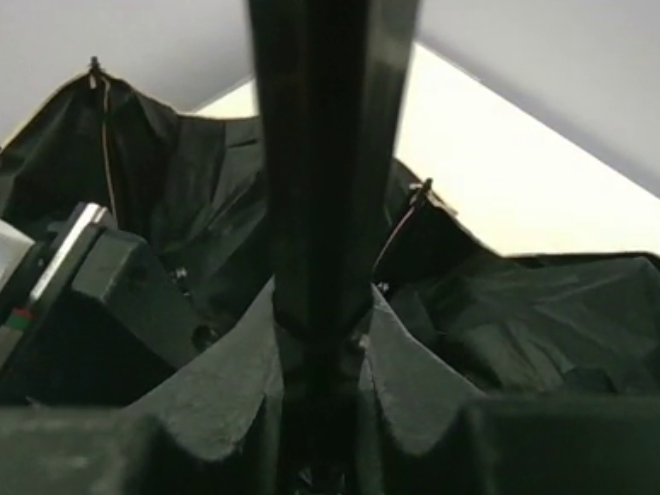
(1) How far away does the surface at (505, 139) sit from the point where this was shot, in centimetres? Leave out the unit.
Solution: 71.0
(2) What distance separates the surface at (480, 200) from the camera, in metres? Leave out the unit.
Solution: 0.664
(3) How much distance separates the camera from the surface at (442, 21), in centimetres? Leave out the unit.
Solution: 77.6
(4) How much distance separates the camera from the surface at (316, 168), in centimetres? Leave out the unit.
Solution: 6.5
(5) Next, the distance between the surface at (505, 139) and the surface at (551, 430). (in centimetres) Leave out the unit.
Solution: 70.4
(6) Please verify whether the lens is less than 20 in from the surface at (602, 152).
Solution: no
